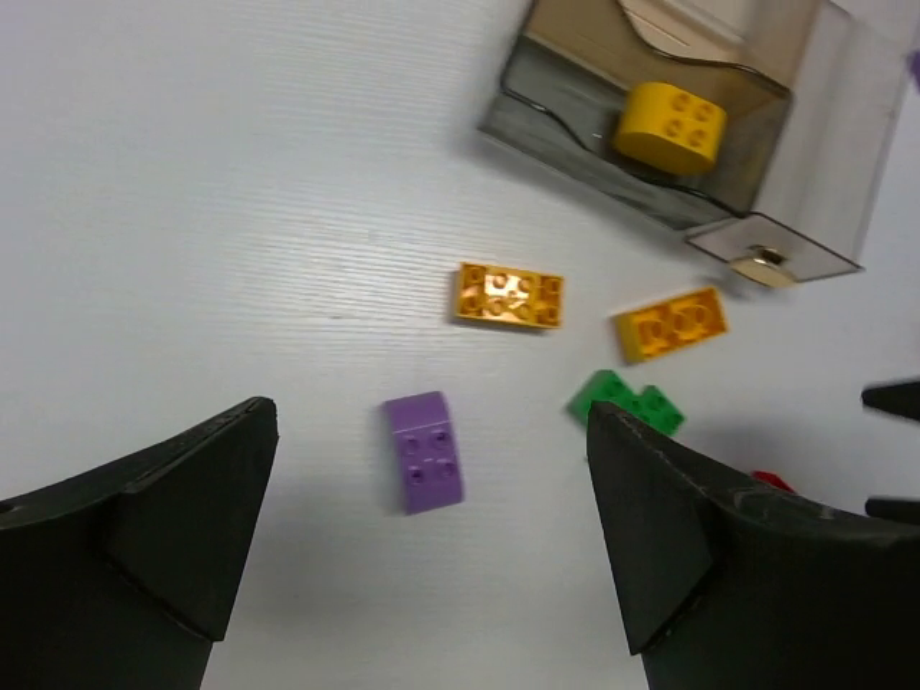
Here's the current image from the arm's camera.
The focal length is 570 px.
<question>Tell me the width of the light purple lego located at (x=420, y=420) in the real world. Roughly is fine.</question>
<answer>Approximately 0.03 metres</answer>
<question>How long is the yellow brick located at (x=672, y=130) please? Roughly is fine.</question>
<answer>Approximately 0.06 metres</answer>
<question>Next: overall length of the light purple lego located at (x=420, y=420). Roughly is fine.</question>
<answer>Approximately 0.06 metres</answer>
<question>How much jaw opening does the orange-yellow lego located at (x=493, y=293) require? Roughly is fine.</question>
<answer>Approximately 0.03 metres</answer>
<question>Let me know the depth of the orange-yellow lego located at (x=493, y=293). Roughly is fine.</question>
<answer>Approximately 0.33 metres</answer>
